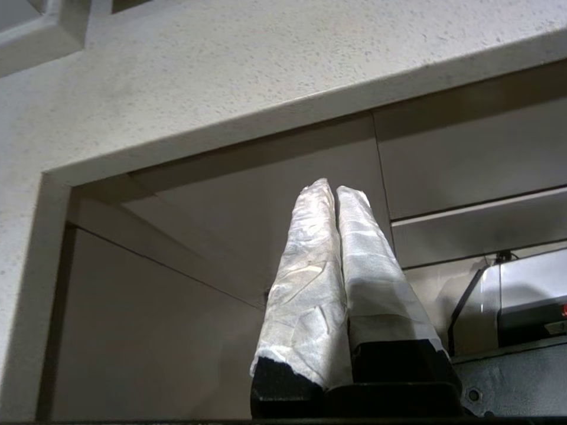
How far does point x=182, y=90 lie from the point of view of this shot? Reply in plain English. I'd estimate 41.1 cm.
How far does point x=195, y=230 lie from the point of view of this shot? Reply in plain English. I'd estimate 64.3 cm.
How far does point x=557, y=291 lie from the point of view of this shot? Reply in plain English. I'd estimate 75.9 cm.
How far does point x=48, y=326 lie from the point of view of this shot? Reply in plain English. I'd estimate 39.3 cm.
How far does point x=31, y=122 lie from the point of view of this shot? Reply in plain English. I'd estimate 47.0 cm.
How far does point x=6, y=244 lie from the point of view of this shot? Reply in plain English. I'd estimate 40.5 cm.
